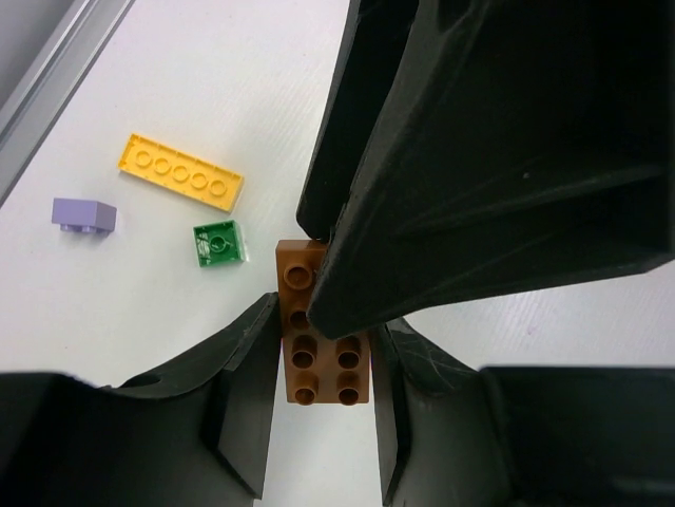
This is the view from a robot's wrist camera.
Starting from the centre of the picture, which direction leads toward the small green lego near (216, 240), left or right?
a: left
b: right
a
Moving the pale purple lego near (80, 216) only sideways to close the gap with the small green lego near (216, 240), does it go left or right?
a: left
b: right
b
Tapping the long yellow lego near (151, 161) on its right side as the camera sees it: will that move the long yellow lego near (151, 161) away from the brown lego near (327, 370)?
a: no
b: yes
b
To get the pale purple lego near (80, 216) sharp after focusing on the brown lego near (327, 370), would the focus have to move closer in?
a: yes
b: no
b
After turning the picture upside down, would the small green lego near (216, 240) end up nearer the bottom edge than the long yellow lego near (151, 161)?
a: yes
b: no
b
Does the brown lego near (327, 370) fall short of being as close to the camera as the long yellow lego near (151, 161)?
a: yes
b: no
b
